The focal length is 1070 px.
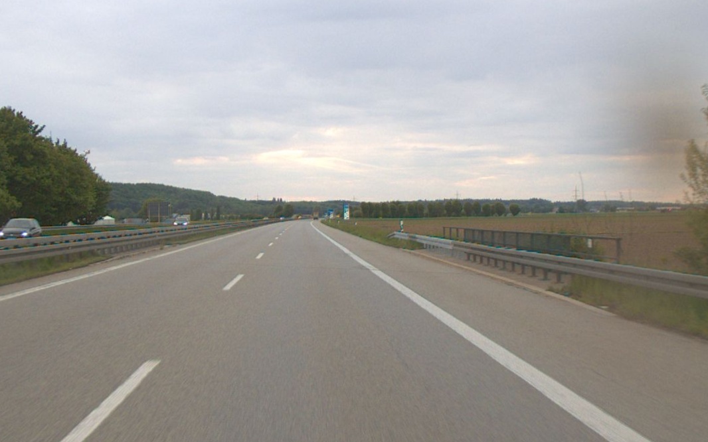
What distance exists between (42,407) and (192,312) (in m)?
8.87

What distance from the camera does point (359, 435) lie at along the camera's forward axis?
766 centimetres

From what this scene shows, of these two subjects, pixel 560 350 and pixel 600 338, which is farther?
pixel 600 338

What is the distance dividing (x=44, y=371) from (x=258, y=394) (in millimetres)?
2482

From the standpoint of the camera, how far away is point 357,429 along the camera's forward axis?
7836 millimetres

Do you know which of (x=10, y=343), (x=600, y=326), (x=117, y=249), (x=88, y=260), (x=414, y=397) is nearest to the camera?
(x=414, y=397)

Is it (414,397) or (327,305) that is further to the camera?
(327,305)

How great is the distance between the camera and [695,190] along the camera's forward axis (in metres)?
28.2

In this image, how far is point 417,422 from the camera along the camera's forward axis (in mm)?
8158

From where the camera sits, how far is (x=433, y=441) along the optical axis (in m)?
7.52

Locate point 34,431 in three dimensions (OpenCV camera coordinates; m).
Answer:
(-2.29, 1.44, 7.65)

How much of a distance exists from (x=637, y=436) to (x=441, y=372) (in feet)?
10.8

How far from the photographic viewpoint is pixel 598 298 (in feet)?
66.8

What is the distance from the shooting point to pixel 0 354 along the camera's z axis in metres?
12.0

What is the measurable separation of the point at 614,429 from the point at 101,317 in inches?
407

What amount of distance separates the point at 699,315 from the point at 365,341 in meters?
5.09

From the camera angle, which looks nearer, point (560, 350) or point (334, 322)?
point (560, 350)

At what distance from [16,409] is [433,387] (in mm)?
3735

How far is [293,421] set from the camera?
27.1ft

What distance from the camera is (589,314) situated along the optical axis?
59.9 feet

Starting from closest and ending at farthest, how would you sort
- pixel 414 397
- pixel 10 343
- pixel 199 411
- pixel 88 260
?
pixel 199 411 < pixel 414 397 < pixel 10 343 < pixel 88 260

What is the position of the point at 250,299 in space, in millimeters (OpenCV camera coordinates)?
(-1982, 1429, 20425)

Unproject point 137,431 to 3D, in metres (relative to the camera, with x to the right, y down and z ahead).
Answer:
(-1.57, 1.46, 7.75)
